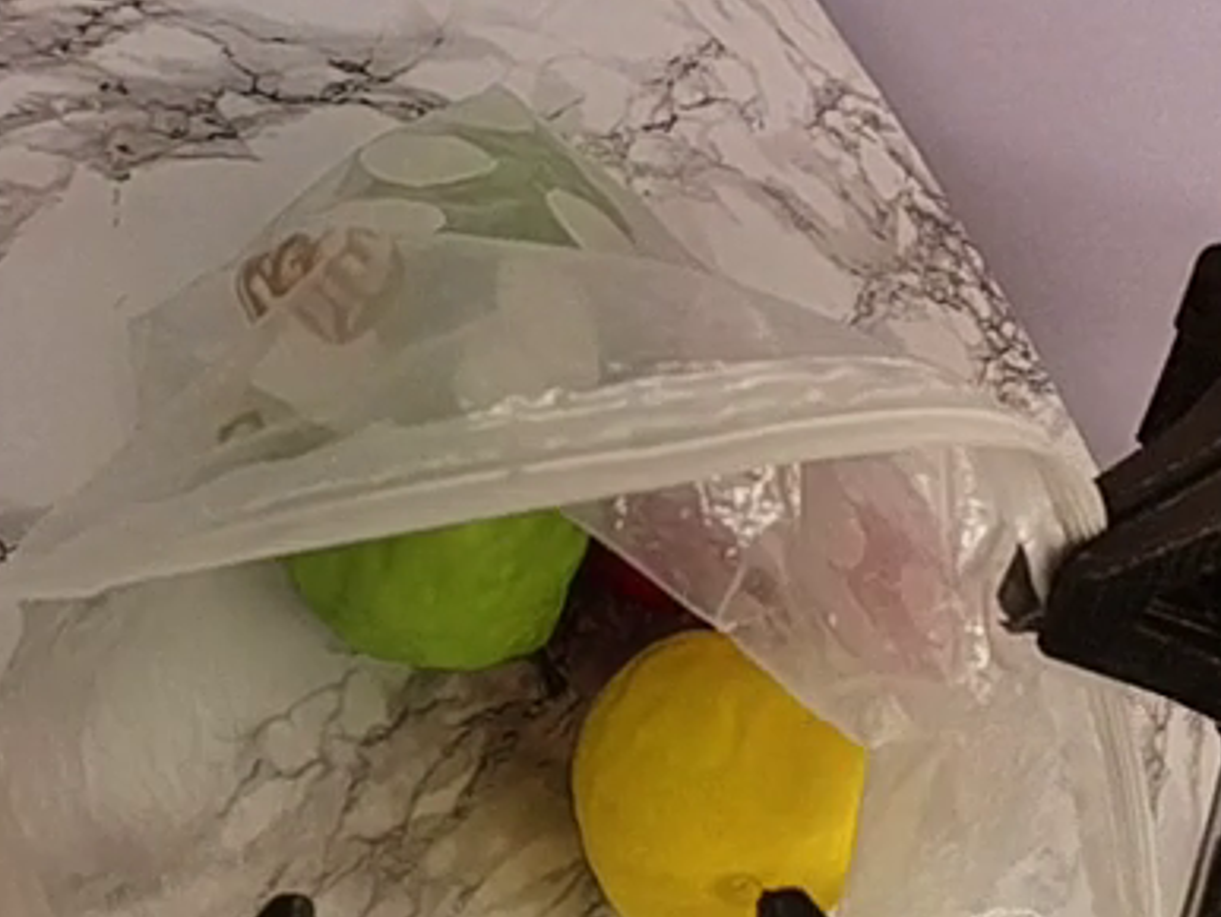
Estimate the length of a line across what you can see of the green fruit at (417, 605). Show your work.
Actual span ≈ 5.2 cm
Endpoints: (327, 621), (570, 579)
Apparent span = √((570 − 327)² + (621 − 579)²) = 247 px
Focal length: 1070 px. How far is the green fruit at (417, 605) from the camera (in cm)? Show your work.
Distance = focal length × actual span / apparent span = 1070 × 5.2 / 247 = 22.5 cm
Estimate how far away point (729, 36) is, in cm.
53.7
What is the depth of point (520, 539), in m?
0.21
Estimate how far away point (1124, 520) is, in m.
0.12
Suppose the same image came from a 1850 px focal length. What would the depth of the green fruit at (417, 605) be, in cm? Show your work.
Distance = focal length × actual span / apparent span = 1850 × 5.2 / 247 = 38.9 cm
